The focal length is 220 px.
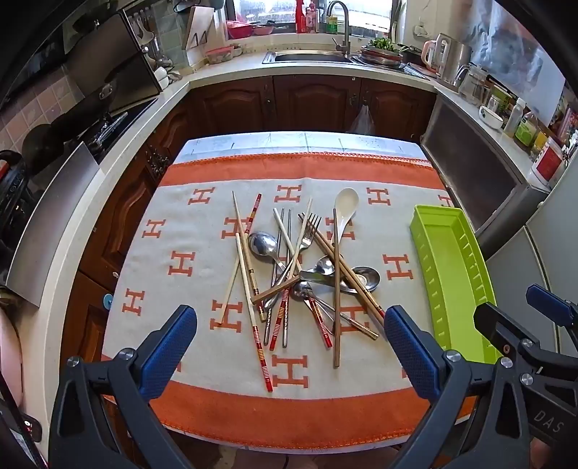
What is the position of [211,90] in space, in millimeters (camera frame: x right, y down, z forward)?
(-319, -644, 724)

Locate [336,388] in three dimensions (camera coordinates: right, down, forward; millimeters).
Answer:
(61, 181, 234)

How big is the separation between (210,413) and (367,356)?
22.3cm

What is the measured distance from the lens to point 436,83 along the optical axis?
674 millimetres

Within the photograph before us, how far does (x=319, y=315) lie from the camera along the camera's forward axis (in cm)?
28.1

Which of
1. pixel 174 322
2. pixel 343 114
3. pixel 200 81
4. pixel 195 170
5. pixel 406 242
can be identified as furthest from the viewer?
pixel 343 114

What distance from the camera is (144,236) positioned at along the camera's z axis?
1.213ft

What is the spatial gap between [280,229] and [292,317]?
14.3cm

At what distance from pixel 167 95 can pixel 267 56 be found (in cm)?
57.8

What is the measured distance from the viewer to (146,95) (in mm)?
615

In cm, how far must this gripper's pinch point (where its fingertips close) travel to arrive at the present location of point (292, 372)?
17.3

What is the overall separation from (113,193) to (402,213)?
2.051 feet

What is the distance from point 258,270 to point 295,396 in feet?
0.61

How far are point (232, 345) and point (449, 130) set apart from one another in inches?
41.24

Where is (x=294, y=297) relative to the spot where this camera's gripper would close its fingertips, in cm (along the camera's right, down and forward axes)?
(1.0, 3.8, 17.2)

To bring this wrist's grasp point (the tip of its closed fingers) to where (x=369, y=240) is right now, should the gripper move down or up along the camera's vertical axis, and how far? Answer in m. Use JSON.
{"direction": "up", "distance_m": 0.043}

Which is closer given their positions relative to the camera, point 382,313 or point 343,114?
point 382,313

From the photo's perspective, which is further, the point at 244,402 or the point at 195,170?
the point at 195,170

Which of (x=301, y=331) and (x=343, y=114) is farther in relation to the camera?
(x=343, y=114)

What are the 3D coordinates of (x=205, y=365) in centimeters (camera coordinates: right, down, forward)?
(-11.2, 16.3, 25.4)

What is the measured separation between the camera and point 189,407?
0.22 metres

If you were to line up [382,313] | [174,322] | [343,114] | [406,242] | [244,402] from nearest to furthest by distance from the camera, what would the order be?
[174,322], [244,402], [382,313], [406,242], [343,114]

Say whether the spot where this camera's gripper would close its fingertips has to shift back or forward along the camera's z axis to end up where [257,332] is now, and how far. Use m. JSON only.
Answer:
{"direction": "forward", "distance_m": 0.145}

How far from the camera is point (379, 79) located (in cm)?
67.9

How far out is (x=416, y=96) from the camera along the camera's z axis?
717 mm

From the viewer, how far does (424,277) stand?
0.30 m

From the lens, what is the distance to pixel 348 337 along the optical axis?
0.887 ft
